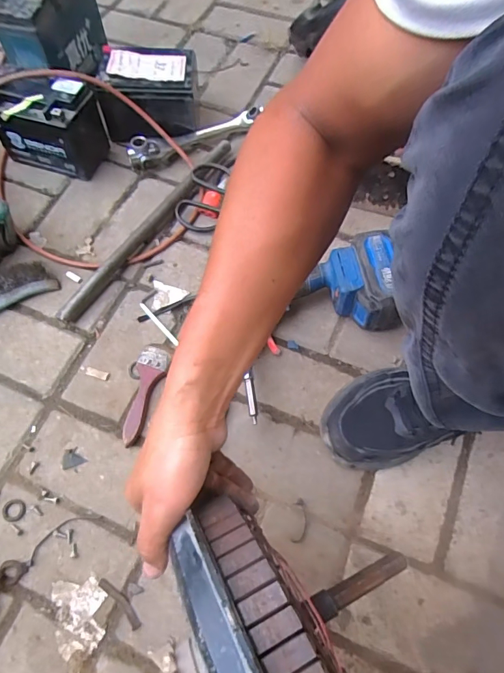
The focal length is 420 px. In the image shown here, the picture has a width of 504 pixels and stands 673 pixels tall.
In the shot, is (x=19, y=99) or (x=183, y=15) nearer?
(x=19, y=99)

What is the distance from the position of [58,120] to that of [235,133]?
278 millimetres

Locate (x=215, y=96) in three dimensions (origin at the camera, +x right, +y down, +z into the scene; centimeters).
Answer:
(-6.8, -42.3, 80.3)

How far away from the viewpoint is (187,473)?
0.868 ft

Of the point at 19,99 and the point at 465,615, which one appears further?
the point at 19,99

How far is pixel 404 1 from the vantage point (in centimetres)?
19.8

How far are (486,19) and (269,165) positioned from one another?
0.438 ft

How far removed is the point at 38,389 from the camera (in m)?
0.53

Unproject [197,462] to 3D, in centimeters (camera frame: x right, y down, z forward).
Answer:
(-3.6, 8.5, 26.9)

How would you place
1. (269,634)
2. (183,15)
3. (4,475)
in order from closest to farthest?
1. (269,634)
2. (4,475)
3. (183,15)

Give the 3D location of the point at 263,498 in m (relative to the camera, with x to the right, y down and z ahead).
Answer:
(0.013, 0.190, 0.470)

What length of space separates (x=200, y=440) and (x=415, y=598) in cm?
32.9

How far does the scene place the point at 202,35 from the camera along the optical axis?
86.3 centimetres

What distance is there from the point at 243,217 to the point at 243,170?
1.32 inches

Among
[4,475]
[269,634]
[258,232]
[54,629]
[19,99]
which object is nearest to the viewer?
[269,634]

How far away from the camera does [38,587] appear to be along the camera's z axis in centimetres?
42.3

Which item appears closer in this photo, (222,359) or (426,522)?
(222,359)

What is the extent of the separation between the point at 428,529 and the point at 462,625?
0.10 m

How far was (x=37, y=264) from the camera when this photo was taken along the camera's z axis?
59.3 centimetres

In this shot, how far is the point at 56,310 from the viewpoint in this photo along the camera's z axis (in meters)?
0.59

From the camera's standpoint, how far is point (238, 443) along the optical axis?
49.7 centimetres

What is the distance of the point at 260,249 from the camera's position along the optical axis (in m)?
0.28

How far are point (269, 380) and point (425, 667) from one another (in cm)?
34.6
